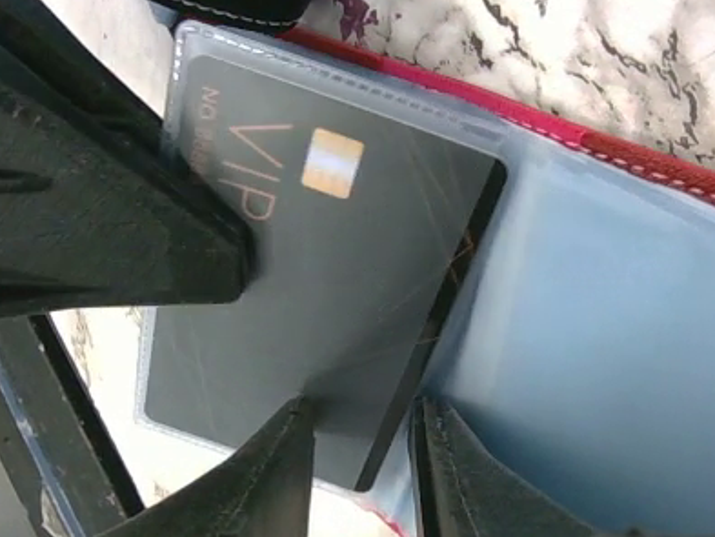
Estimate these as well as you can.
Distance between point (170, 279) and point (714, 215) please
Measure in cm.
About 8.6cm.
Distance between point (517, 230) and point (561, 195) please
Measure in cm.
About 1.0cm.
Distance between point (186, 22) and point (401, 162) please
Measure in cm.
About 4.5cm.
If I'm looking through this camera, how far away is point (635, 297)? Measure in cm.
About 10.6cm.
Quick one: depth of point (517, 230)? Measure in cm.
About 12.0cm.
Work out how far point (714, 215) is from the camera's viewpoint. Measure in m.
About 0.098m.
